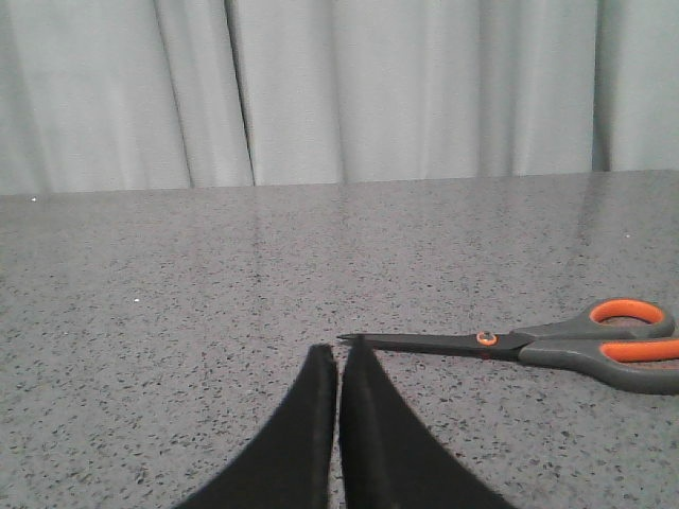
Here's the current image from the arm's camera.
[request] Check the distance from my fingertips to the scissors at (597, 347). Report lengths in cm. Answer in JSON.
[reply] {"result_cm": 20.5}
